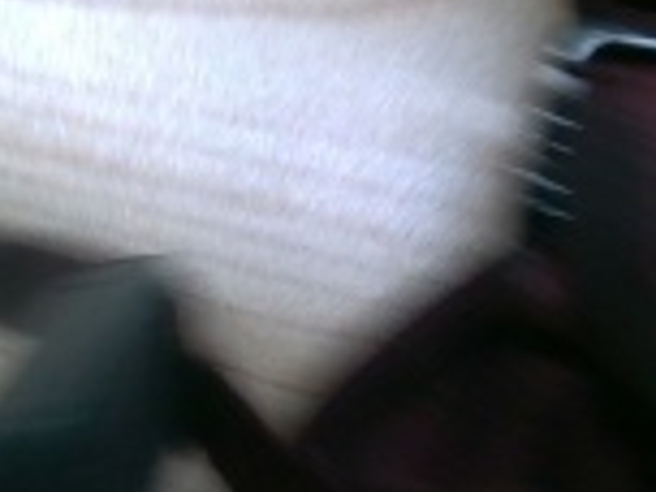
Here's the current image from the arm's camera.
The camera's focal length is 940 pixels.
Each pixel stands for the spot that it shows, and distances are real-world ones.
measured distance pixel column 498, row 386 to pixel column 653, row 196: 0.02 m
proximity winner pixel column 381, row 49 vs pixel column 653, row 196: Pixel column 653, row 196
spatial distance pixel column 381, row 49 to pixel column 15, row 170: 0.05 m
spatial distance pixel column 537, row 45 to pixel column 239, row 75: 0.04 m
